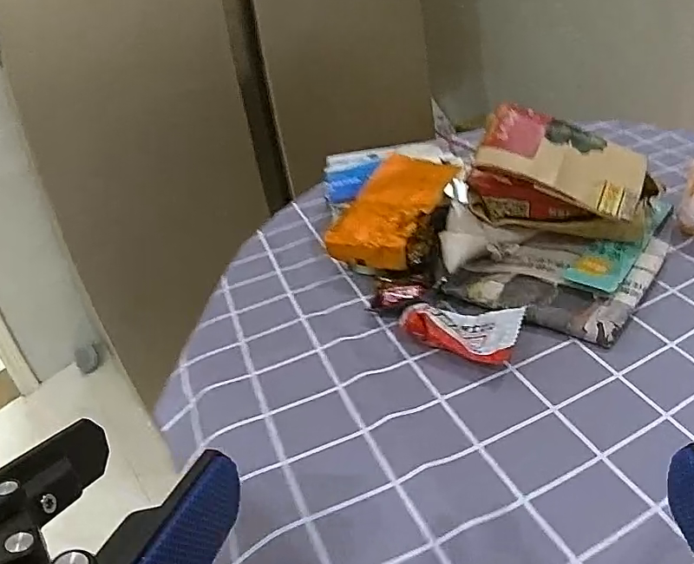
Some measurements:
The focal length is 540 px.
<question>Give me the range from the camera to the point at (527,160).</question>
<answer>27.7 cm.</answer>
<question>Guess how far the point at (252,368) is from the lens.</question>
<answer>28.5 cm.</answer>
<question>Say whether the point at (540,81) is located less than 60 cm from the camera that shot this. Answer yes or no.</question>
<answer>No.</answer>
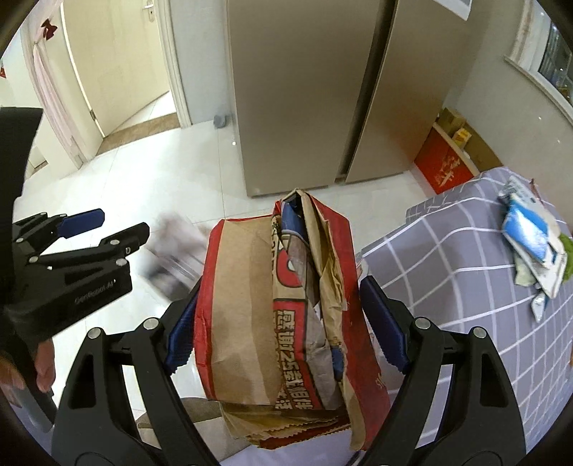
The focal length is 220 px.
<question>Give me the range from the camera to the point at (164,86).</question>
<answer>153.9 cm.</answer>
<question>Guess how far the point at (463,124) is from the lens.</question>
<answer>85.8 cm.</answer>
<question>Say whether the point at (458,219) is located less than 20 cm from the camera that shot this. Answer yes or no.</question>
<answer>Yes.</answer>
